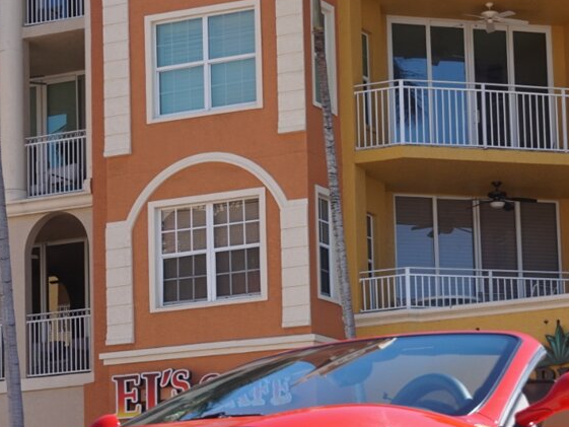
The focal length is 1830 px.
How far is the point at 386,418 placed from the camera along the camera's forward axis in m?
5.65

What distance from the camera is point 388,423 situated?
222 inches

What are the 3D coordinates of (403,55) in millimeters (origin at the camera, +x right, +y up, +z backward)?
(2085, 2778, -32201)

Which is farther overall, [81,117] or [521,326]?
[81,117]

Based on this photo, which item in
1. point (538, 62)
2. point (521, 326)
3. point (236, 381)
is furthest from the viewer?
point (538, 62)

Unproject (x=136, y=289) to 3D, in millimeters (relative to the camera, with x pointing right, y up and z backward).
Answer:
(-2401, -1236, -29817)

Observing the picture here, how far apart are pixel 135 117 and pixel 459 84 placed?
5.39 metres

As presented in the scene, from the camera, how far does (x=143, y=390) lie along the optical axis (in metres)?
29.2

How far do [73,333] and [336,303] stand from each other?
5.42m

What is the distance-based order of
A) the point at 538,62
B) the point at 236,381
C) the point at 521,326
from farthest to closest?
1. the point at 538,62
2. the point at 521,326
3. the point at 236,381

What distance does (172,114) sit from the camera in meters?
30.2

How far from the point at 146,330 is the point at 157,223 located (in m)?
1.78

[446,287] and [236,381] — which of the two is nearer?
[236,381]

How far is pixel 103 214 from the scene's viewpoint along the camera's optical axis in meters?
30.6

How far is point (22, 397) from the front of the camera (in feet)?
104

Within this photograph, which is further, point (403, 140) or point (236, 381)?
point (403, 140)

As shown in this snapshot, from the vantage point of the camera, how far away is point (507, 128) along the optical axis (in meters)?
31.2

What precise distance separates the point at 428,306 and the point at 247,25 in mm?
5408

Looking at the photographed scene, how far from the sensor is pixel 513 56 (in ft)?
108

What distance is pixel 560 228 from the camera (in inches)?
1282

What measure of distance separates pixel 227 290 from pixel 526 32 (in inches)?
309

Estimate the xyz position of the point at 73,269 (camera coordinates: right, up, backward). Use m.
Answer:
(-3.97, -1.05, -34.71)

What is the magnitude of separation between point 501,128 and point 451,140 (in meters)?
1.30
